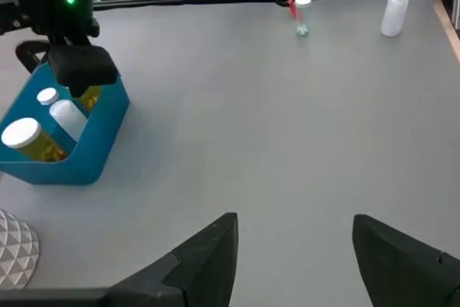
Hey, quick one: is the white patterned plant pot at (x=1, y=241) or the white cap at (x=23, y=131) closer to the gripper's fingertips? The white patterned plant pot
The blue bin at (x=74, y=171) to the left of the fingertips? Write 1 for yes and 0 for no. 1
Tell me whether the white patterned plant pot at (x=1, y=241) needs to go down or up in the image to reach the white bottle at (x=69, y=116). Up
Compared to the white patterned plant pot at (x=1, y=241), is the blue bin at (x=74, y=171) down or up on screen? Up
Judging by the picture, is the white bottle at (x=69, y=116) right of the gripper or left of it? Left
